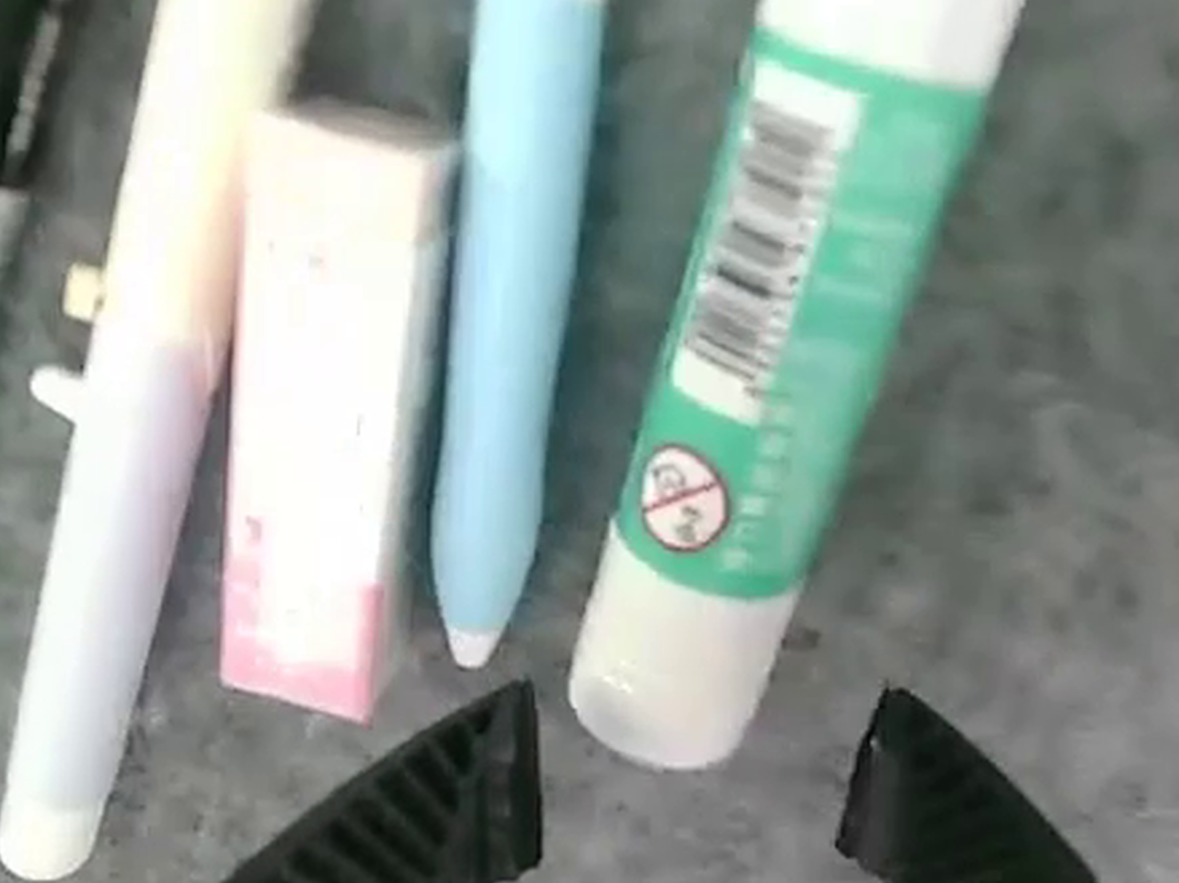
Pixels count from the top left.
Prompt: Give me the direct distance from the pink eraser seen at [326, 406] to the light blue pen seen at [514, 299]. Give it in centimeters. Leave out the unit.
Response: 2.0

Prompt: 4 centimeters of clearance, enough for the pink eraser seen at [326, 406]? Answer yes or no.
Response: yes

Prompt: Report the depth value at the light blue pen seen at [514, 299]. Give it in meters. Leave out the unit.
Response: 0.111

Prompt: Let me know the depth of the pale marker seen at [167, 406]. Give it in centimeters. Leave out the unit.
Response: 11.9

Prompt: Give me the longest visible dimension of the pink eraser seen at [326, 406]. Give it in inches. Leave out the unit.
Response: 2.4

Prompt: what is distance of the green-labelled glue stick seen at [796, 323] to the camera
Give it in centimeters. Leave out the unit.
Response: 10.2

